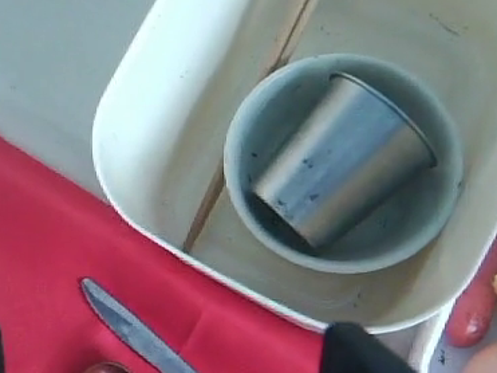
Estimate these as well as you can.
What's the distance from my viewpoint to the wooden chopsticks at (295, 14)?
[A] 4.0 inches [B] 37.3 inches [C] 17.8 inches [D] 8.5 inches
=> C
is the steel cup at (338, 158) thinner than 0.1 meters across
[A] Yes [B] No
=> A
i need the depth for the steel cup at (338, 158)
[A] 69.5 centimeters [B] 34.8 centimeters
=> B
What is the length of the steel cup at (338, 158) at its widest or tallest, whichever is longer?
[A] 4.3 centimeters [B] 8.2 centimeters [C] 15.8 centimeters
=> B
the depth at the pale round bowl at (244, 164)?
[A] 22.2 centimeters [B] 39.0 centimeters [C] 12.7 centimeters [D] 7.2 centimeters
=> B
